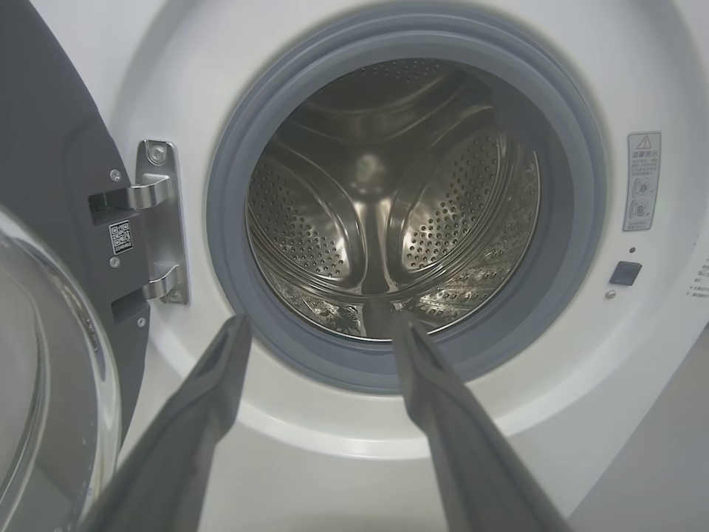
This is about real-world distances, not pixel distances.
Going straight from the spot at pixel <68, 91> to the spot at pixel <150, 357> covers 24 centimetres.
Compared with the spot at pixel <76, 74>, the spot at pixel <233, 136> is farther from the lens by 8 centimetres.
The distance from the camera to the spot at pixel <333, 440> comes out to 41 centimetres.
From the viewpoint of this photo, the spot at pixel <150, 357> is 33 centimetres away.
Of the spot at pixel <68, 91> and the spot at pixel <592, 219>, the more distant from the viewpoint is the spot at pixel <592, 219>.
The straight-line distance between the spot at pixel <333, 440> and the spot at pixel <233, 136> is 33 centimetres.
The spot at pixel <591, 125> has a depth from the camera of 27 centimetres.
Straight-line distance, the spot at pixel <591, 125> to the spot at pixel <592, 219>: 8 centimetres.
